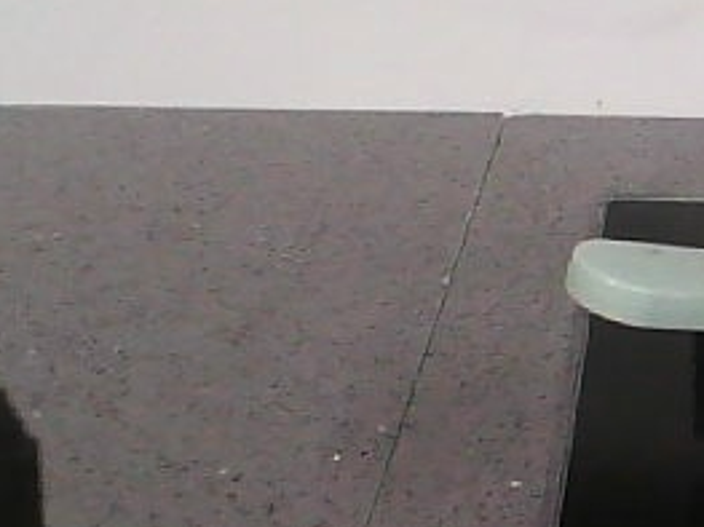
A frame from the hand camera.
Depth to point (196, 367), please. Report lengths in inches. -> 20.3 inches from the camera.
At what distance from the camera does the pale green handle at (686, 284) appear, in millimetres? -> It's about 313 millimetres away.
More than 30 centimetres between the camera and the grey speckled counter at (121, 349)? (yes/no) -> Yes
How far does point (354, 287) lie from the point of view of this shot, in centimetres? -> 55.4 centimetres from the camera.
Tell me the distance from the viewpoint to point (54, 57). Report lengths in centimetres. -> Estimated at 74.2 centimetres.
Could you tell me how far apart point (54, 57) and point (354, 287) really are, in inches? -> About 10.8 inches, straight-line.
